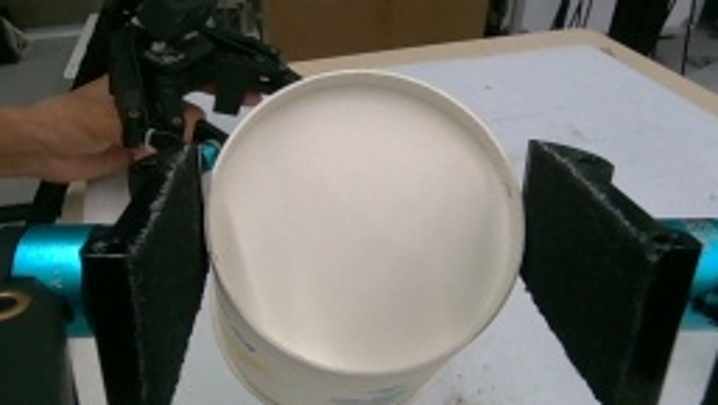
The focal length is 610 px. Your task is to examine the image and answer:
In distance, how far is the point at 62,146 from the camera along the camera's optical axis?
14.17 inches

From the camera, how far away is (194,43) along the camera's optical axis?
0.369 meters

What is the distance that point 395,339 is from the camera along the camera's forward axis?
0.103m

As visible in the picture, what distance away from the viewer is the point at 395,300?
0.345ft

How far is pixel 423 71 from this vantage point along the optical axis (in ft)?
1.974

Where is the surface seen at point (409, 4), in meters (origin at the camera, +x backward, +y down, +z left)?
(-2.004, -0.641, -0.158)

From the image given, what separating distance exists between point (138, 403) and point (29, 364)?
23 millimetres

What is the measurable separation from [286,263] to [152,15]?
274 millimetres

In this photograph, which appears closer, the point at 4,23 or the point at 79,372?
the point at 79,372

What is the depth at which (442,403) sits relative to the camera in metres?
0.279

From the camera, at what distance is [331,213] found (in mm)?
108

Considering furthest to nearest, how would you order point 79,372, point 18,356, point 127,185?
point 127,185, point 79,372, point 18,356

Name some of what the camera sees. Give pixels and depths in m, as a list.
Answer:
- cup [359, 238]: 0.108 m

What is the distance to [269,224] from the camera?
105mm

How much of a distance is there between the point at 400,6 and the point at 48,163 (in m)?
1.766

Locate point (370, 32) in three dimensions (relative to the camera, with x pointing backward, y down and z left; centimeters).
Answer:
(-201.6, -55.7, -3.2)

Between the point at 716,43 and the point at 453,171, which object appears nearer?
the point at 453,171
